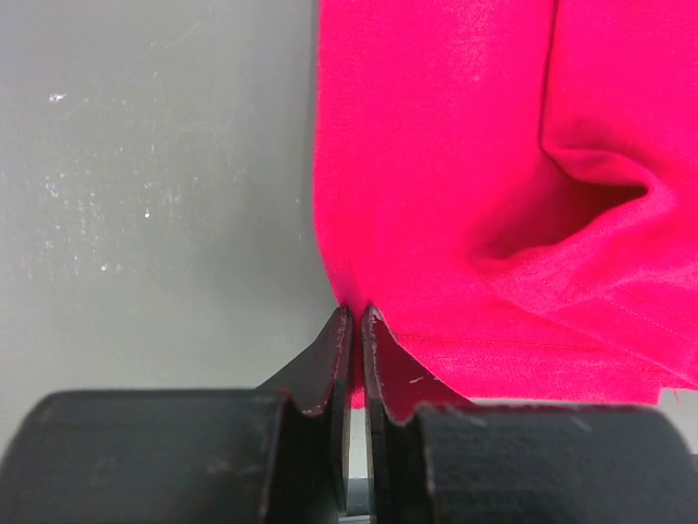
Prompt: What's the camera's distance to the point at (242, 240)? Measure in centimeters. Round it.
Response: The depth is 14 cm.

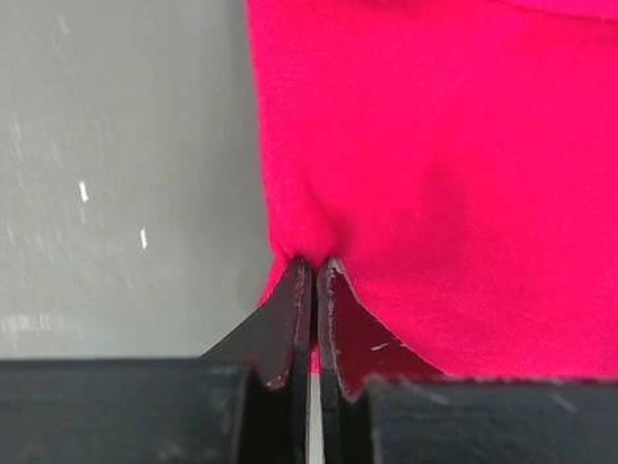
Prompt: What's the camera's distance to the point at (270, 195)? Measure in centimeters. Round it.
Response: The depth is 14 cm.

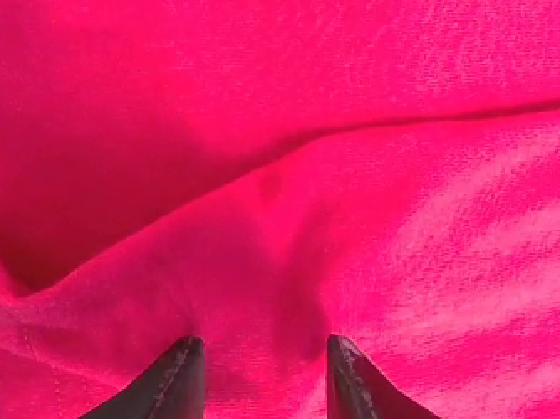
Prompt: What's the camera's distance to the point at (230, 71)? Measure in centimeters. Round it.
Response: The depth is 13 cm.

